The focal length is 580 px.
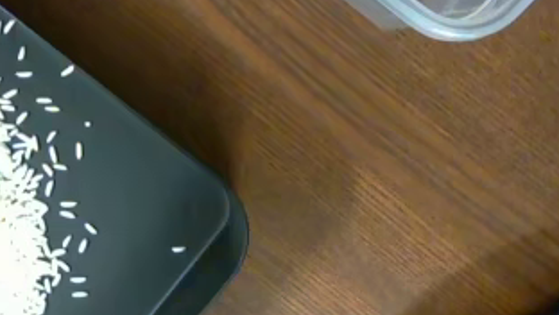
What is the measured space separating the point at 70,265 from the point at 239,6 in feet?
0.427

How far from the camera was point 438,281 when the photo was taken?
257 millimetres

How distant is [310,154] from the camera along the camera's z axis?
24.9 centimetres

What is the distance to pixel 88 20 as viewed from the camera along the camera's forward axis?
242 millimetres

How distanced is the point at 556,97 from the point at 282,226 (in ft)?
0.427

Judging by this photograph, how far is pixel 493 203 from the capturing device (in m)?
0.253

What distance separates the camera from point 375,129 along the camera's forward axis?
0.248 meters

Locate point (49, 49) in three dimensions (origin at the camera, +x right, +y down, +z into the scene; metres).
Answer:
(-0.095, -0.045, 0.237)

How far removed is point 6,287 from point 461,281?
0.194 metres

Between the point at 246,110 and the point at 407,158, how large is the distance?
2.83 inches

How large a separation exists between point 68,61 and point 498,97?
181 millimetres

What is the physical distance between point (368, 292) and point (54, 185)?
141 millimetres

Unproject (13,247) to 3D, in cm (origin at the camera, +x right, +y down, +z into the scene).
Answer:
(-11.1, 3.8, 24.7)

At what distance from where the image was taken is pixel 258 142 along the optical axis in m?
0.248

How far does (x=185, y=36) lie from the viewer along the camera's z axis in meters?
0.243

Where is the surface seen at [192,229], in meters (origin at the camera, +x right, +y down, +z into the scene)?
(-0.036, 0.030, 0.248)

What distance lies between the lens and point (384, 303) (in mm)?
257

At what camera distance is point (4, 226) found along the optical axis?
0.246 metres
